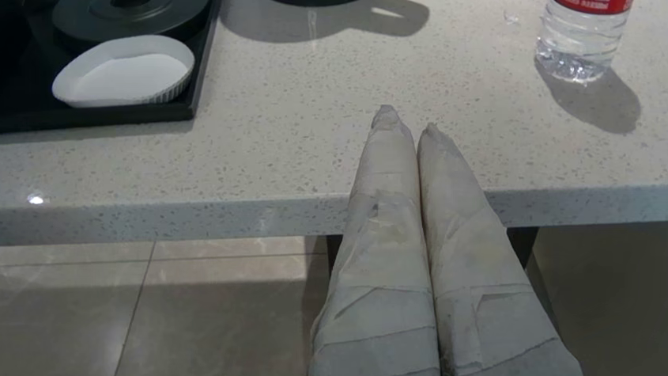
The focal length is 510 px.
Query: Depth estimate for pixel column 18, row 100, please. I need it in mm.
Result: 417
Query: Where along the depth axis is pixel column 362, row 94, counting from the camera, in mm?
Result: 408
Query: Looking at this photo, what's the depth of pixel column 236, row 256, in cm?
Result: 140
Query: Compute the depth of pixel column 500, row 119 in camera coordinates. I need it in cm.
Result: 38
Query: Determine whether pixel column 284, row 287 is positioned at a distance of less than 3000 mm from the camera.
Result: yes
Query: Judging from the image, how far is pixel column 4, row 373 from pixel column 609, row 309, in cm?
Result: 129
